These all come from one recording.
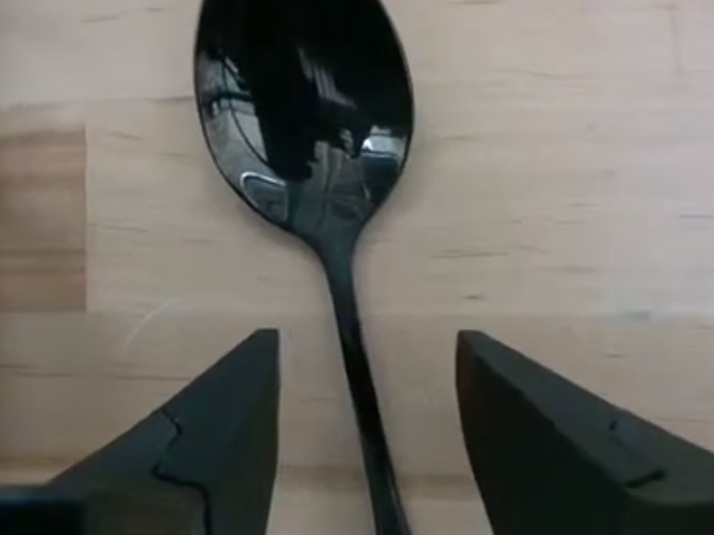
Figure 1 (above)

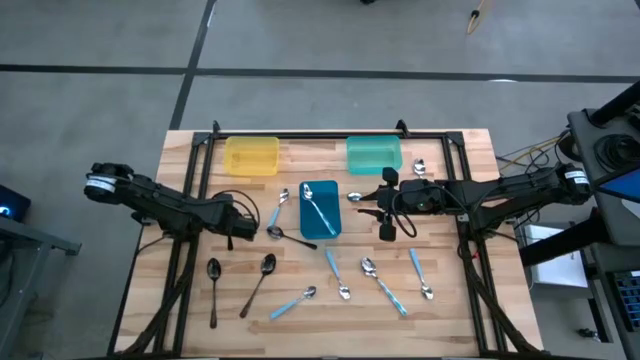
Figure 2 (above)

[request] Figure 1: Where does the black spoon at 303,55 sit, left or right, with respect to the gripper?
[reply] left
